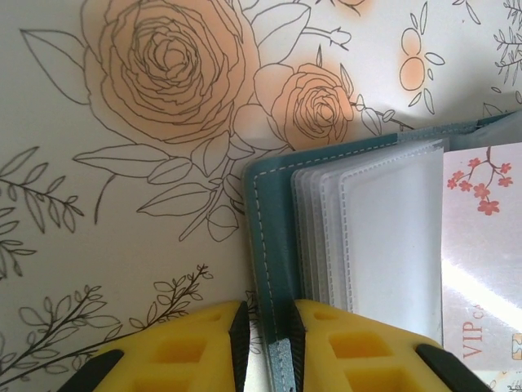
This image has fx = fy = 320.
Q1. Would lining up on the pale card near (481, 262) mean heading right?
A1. Yes.

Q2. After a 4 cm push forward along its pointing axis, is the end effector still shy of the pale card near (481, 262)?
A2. No.

